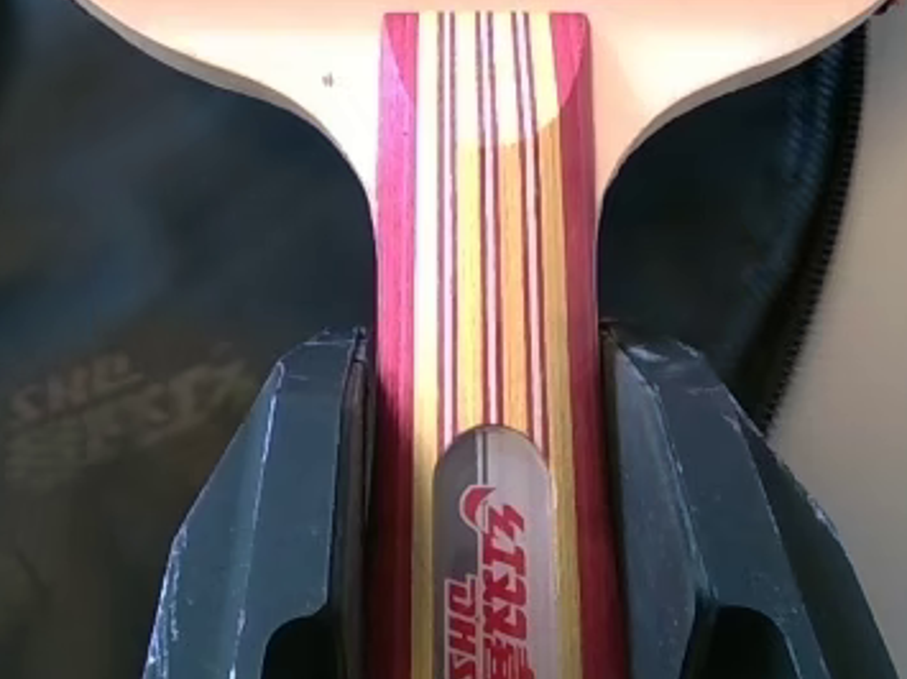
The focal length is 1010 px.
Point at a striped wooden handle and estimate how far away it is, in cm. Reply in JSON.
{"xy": [496, 631], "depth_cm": 9.7}
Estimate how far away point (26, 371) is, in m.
0.151
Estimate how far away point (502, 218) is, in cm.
11.0
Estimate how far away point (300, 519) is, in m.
0.082
